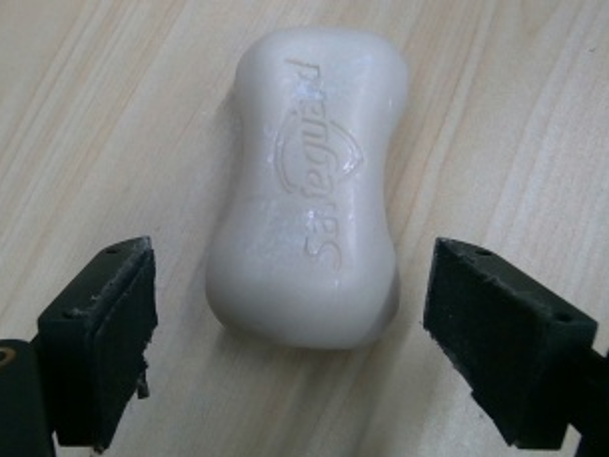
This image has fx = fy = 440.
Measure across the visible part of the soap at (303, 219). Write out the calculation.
True size ≈ 8.8 cm
Edge pixels: (296, 345), (315, 28)
Size in pixels = √((315 - 296)² + (345 - 28)²) = 318 px
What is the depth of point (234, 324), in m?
0.114
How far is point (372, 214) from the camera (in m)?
0.110
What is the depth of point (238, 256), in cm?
10.9
